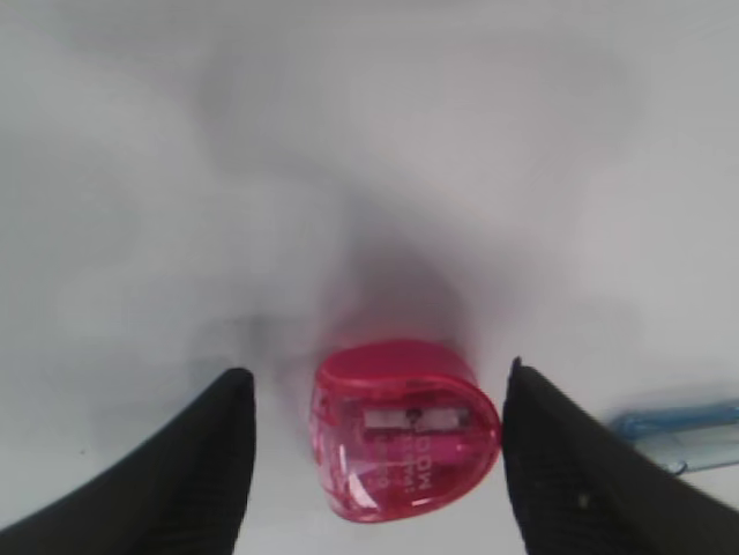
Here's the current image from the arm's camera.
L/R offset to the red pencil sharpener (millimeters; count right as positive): 5
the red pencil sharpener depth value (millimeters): 118
